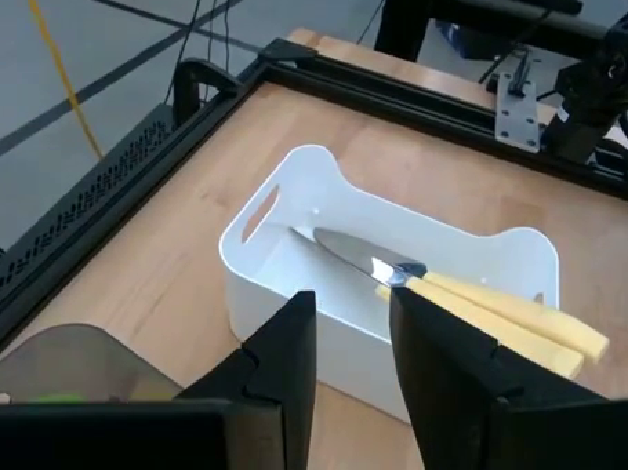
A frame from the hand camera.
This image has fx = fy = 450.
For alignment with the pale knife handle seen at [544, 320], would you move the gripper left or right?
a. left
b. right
b. right

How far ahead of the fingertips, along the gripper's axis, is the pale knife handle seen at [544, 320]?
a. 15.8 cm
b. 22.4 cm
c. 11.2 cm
c. 11.2 cm

